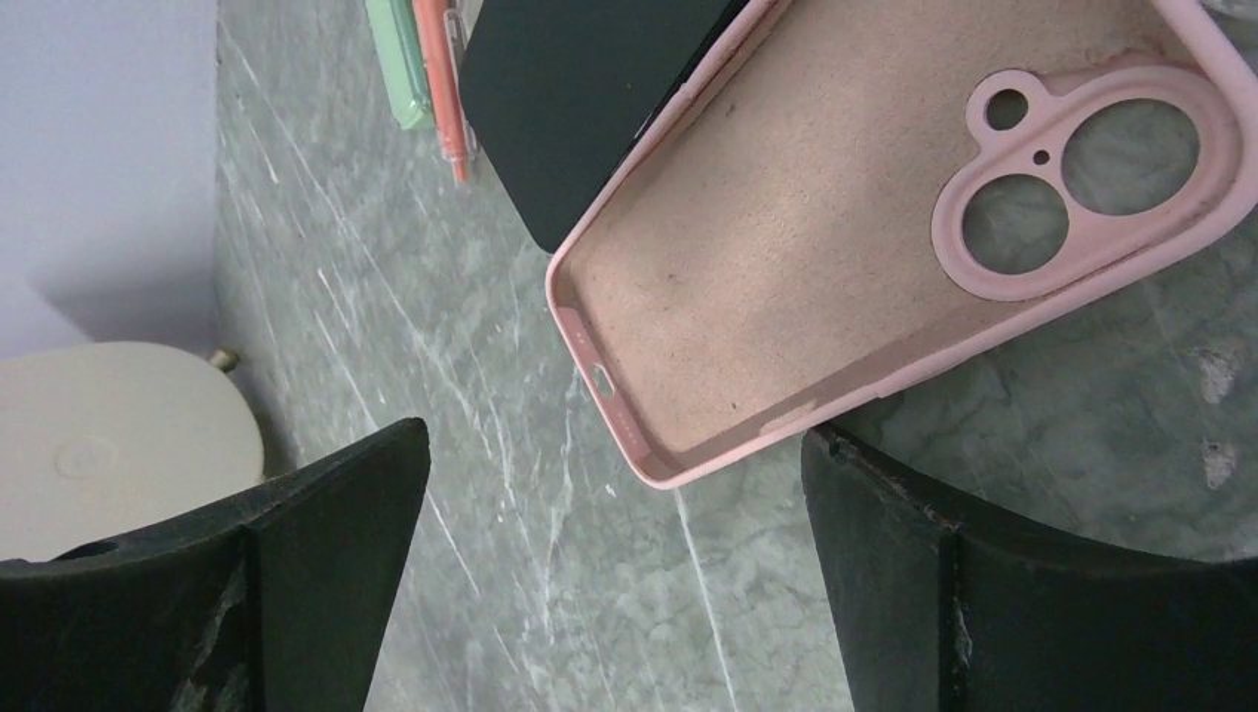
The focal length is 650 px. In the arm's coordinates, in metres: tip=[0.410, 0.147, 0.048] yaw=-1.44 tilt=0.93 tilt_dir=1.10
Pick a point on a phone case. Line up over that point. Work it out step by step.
Phone case: pixel (770, 288)
Where the gripper would land: (710, 392)
Offset right in the image ≈ 0.015 m
Offset up in the image ≈ 0.031 m
Image right, in the arm's axes = (cos(yaw), sin(yaw)) = (cos(-1.44), sin(-1.44)) = (0.130, -0.991)
Image up, in the arm's axes = (-sin(yaw), cos(yaw)) = (0.991, 0.130)
Move = offset right × image right + offset up × image up = 0.015 × (0.130, -0.991) + 0.031 × (0.991, 0.130) = (0.033, -0.011) m
Target = tip + move = (0.410, 0.147) + (0.033, -0.011) = (0.443, 0.136) m
Length of the move = √(0.033² + (-0.011)²) = 0.035 m
Lined up before moving (within 0.02 m)? 0.035 ≥ 0.02, so no
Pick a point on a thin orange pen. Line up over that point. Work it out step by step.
Thin orange pen: pixel (442, 97)
Where the gripper would land: (710, 392)
Offset right in the image ≈ -0.114 m
Offset up in the image ≈ 0.071 m
Image right, in the arm's axes = (cos(yaw), sin(yaw)) = (cos(-1.44), sin(-1.44)) = (0.130, -0.991)
Image up, in the arm's axes = (-sin(yaw), cos(yaw)) = (0.991, 0.130)
Move = offset right × image right + offset up × image up = -0.114 × (0.130, -0.991) + 0.071 × (0.991, 0.130) = (0.056, 0.122) m
Target = tip + move = (0.410, 0.147) + (0.056, 0.122) = (0.466, 0.269) m
Length of the move = √(0.056² + 0.122²) = 0.134 m
Lined up before moving (within 0.02 m)? 0.134 ≥ 0.02, so no
